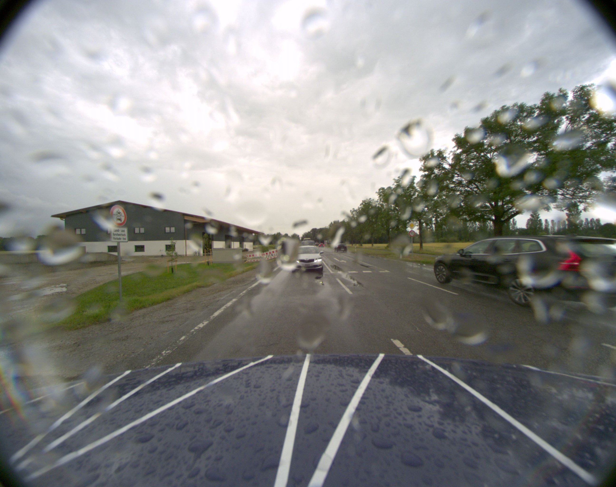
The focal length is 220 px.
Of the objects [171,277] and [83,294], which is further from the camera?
[171,277]

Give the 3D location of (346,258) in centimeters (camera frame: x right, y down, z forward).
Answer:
(374, 128, 2184)

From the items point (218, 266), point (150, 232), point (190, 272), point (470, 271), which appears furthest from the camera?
point (150, 232)

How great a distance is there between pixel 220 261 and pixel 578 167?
31.4 metres

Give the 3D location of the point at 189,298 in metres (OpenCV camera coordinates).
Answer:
(-4.17, 1.81, 7.50)

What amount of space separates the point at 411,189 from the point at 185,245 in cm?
4065

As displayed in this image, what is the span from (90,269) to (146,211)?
2424 cm

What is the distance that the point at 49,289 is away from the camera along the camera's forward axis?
11.5 metres

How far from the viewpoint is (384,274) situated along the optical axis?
1104 cm

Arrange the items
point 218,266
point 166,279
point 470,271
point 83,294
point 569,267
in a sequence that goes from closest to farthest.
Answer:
point 569,267 < point 470,271 < point 83,294 < point 166,279 < point 218,266

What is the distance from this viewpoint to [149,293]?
9762 mm

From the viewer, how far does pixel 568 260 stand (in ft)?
14.3

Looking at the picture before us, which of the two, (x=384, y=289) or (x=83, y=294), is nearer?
(x=384, y=289)

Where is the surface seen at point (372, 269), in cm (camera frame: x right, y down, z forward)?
(376, 142, 1283)

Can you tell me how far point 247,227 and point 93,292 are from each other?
191 feet

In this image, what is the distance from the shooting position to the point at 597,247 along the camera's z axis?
384 cm

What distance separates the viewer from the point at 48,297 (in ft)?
31.9

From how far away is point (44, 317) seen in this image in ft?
22.3

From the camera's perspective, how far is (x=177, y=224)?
4120 cm

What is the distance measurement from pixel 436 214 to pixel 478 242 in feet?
28.6

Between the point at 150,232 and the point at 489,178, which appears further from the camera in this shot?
the point at 150,232

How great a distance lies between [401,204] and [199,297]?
122ft

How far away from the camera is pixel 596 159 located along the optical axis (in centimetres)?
1192
